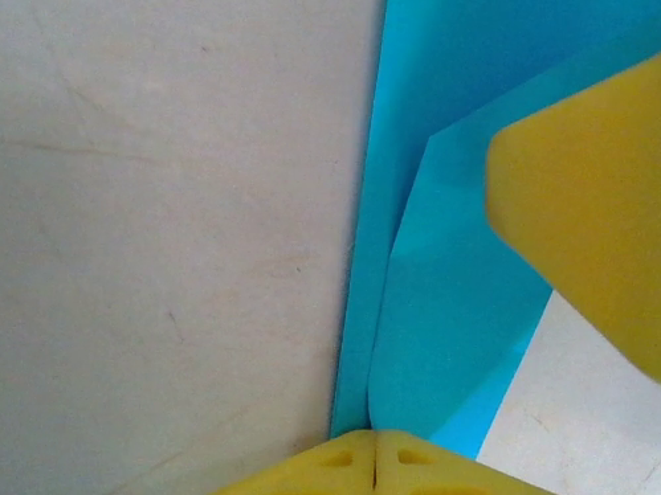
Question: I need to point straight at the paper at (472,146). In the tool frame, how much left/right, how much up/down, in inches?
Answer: Right 0.7 in, then up 1.9 in.

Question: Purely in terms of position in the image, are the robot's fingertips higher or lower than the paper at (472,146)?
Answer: Lower.

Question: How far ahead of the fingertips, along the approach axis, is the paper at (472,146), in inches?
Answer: 1.2 in.

